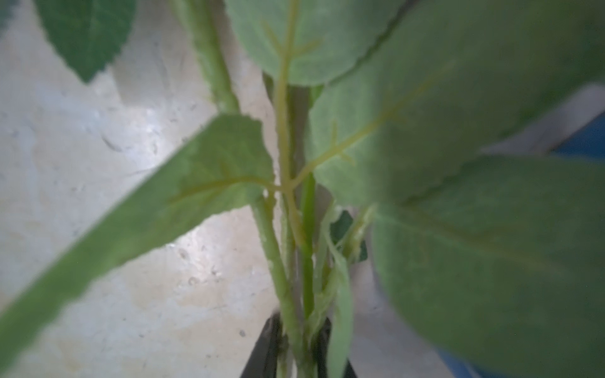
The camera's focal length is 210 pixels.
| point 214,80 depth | 7.0 centimetres. |
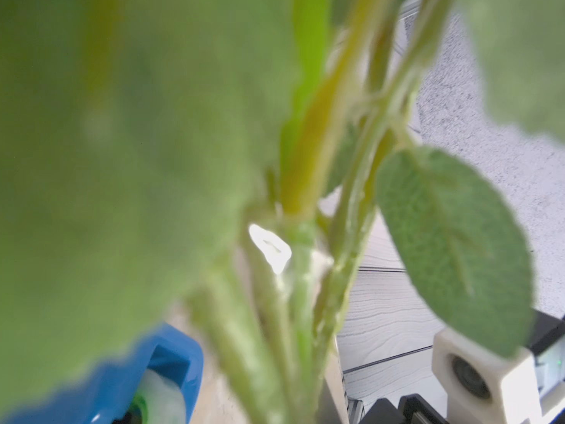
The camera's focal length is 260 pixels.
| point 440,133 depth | 47.4 centimetres. |
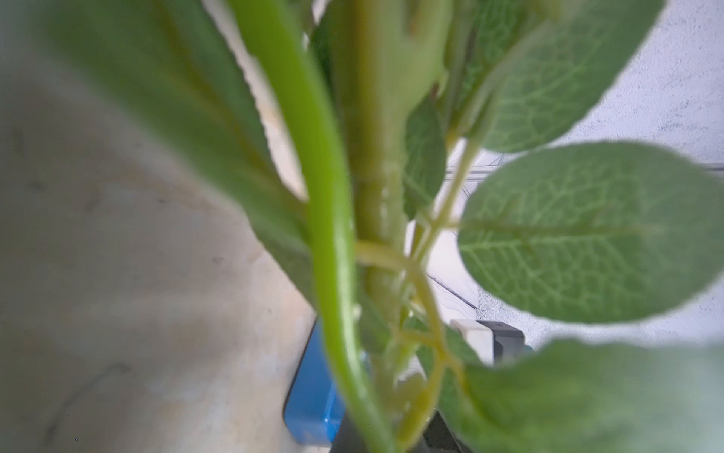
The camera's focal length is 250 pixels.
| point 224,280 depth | 9.1 centimetres. |
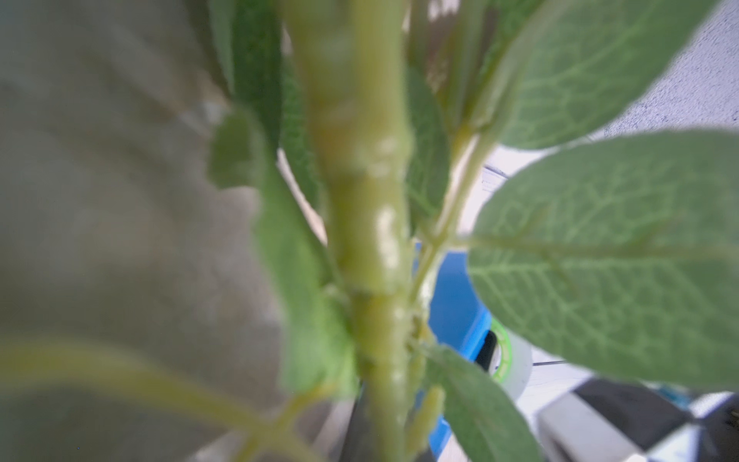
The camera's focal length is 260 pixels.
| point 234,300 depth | 5.8 centimetres. |
